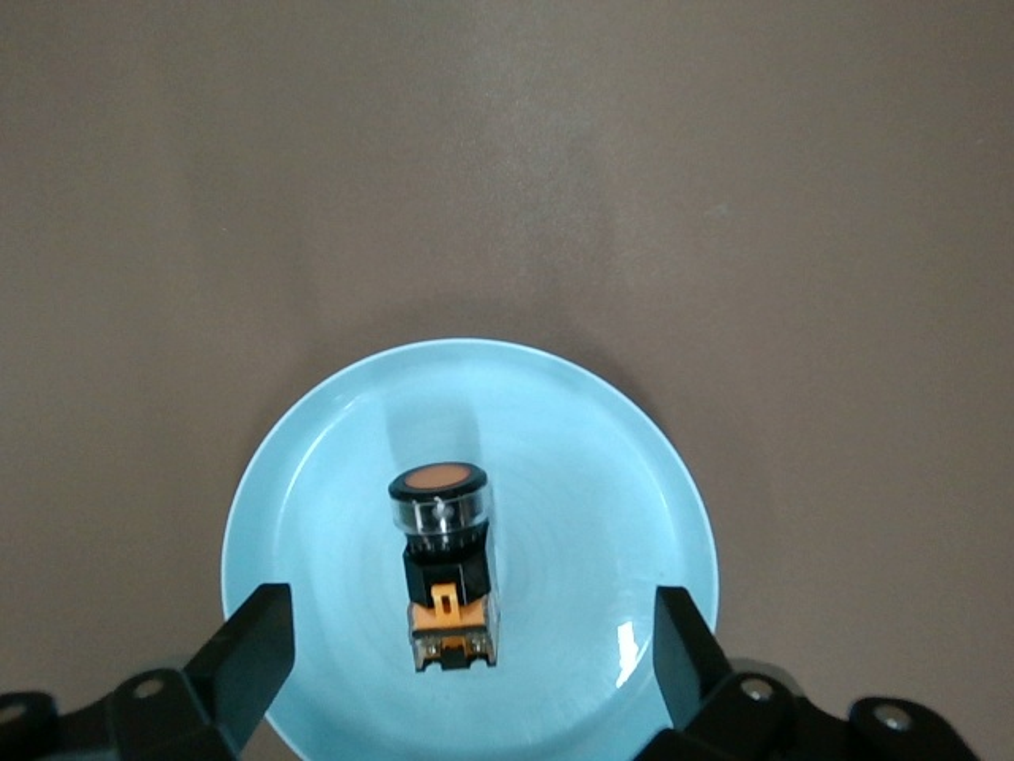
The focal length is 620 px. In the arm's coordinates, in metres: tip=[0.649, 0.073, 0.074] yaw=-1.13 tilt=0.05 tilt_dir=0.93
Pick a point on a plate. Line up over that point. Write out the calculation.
Plate: at (587, 493)
Going straight down, the gripper lands at: (485, 562)
Offset right in the picture ≈ 0.038 m
Offset up in the picture ≈ 0.017 m
Picture right, in the arm's axes = (cos(yaw), sin(yaw)) = (cos(-1.13), sin(-1.13)) = (0.427, -0.904)
Picture up, in the arm's axes = (-sin(yaw), cos(yaw)) = (0.904, 0.427)
Move = offset right × picture right + offset up × picture up = 0.038 × (0.427, -0.904) + 0.017 × (0.904, 0.427) = (0.032, -0.027) m
Goal = tip + move = (0.649, 0.073) + (0.032, -0.027) = (0.681, 0.046) m
Distance to move = √(0.032² + (-0.027)²) = 0.042 m
Lined up to begin with (within 0.02 m)? 0.042 ≥ 0.02, so no
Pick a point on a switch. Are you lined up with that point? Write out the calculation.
Switch: at (441, 547)
Going straight down, the gripper lands at: (485, 562)
Offset right in the picture ≈ -0.014 m
Offset up in the picture ≈ 0.007 m
Picture right, in the arm's axes = (cos(yaw), sin(yaw)) = (cos(-1.13), sin(-1.13)) = (0.427, -0.904)
Picture up, in the arm's axes = (-sin(yaw), cos(yaw)) = (0.904, 0.427)
Move = offset right × picture right + offset up × picture up = -0.014 × (0.427, -0.904) + 0.007 × (0.904, 0.427) = (0.000, 0.016) m
Goal = tip + move = (0.649, 0.073) + (0.000, 0.016) = (0.649, 0.089) m
Distance to move = √(0.000² + 0.016²) = 0.016 m
Lined up (within 0.02 m)? 0.016 < 0.02, so yes
